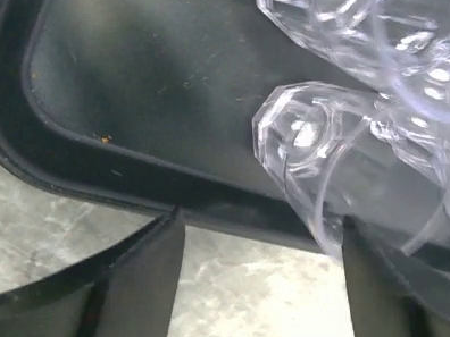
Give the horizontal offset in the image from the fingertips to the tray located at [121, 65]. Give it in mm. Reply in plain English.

55 millimetres to the left to line up with the tray.

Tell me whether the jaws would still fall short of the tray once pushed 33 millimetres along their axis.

yes

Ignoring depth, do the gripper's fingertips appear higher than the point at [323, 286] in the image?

Yes.

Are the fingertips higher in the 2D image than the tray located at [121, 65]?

No.

